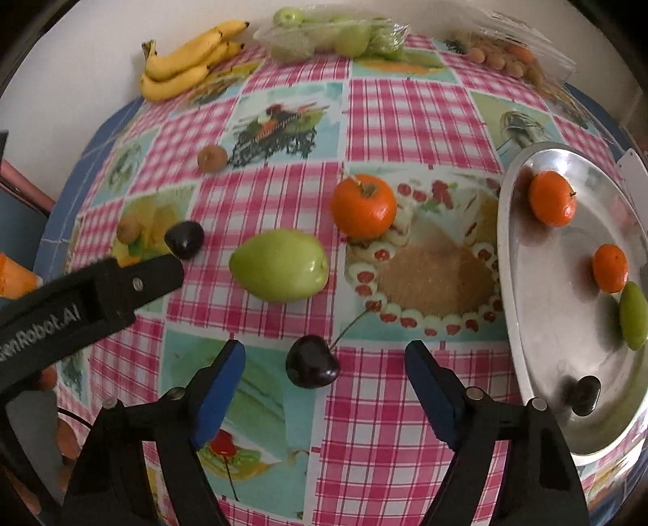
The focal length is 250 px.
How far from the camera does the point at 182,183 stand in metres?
0.190

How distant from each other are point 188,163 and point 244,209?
103 mm

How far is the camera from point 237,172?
179 mm

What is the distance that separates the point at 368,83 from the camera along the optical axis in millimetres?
186

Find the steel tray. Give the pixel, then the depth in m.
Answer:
(510, 259), 0.104 m

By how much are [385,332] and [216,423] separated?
0.094 m

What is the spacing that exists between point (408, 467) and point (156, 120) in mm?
471

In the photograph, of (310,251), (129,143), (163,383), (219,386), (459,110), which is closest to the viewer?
(219,386)

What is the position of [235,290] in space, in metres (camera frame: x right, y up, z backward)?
(-0.055, -0.008, -0.150)

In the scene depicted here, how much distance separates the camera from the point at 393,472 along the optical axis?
10.2cm

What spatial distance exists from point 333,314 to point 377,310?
2.4 cm

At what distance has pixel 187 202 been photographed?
182mm

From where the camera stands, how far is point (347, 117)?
0.176 m

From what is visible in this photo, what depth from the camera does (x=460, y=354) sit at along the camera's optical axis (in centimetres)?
11.6

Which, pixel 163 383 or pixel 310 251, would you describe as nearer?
pixel 310 251

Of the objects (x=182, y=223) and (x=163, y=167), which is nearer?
(x=182, y=223)

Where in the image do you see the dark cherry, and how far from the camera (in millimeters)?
(312, 362), 113 millimeters

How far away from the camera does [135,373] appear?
0.478ft

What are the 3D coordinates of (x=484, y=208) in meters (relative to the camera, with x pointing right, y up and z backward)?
(0.108, 0.047, -0.135)
